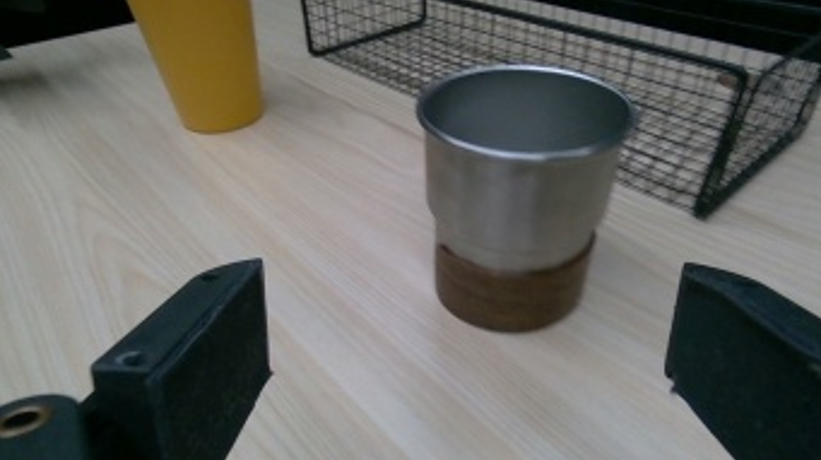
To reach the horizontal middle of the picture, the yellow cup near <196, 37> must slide right.
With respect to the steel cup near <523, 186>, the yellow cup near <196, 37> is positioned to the left in the frame.
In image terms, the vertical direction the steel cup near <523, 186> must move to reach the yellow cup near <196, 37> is up.
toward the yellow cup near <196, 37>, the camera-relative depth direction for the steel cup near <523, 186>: farther
